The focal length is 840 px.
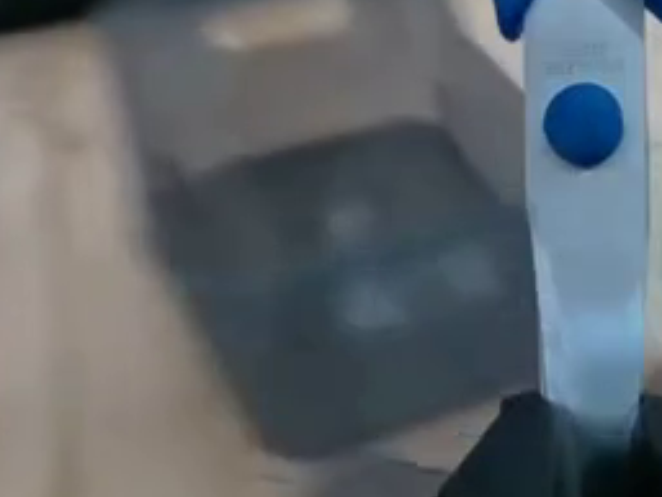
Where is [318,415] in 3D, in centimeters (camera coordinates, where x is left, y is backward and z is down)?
(0.3, -24.8, 4.9)

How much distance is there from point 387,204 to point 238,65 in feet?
0.289

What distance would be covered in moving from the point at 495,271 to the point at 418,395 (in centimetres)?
4.9

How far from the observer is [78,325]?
1.105 ft

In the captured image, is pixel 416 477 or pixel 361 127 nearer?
pixel 416 477

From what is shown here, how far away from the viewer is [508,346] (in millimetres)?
247

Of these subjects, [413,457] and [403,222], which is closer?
[413,457]

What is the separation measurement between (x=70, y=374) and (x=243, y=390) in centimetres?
9.9

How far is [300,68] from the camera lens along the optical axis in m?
0.387

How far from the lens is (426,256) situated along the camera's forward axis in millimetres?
212

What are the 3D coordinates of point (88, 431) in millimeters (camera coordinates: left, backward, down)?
(77, -294, 60)

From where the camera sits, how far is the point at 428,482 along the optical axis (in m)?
0.250

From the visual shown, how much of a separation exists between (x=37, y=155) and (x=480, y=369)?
0.277 metres

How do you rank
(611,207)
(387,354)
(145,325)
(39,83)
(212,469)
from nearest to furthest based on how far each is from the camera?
(611,207) < (387,354) < (212,469) < (145,325) < (39,83)

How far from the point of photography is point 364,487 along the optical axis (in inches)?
9.97

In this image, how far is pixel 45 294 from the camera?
1.163 ft

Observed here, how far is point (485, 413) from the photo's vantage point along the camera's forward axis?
26.4 centimetres

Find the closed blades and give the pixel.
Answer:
[583, 374]
